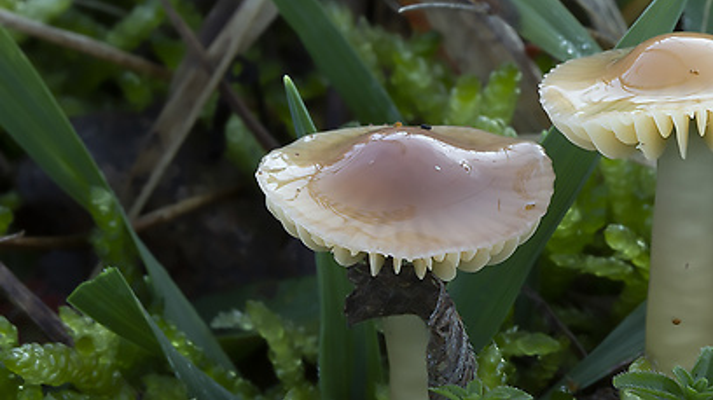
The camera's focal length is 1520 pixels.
Find the distance between the mushroom at (411, 229) and the camera. I need it in centimeters. Use a full sentence.
Seen from the camera, the mushroom at (411, 229) lies at a depth of 18.0 cm.
Find the distance between the mushroom stem at (684, 257) and the camera. I need it in centimeters. Use a full sentence.
Seen from the camera, the mushroom stem at (684, 257) lies at a depth of 20.1 cm.
Find the distance between the pink-tinged mushroom cap at (687, 93) and the camera. I need it in centimeters. Use a full sentence.
Seen from the camera, the pink-tinged mushroom cap at (687, 93) lies at a depth of 18.5 cm.
Find the distance between the surface at (205, 65) and the camera. I need it in centimeters. Use a full sentence.
Seen from the camera, the surface at (205, 65) lies at a depth of 26.9 cm.
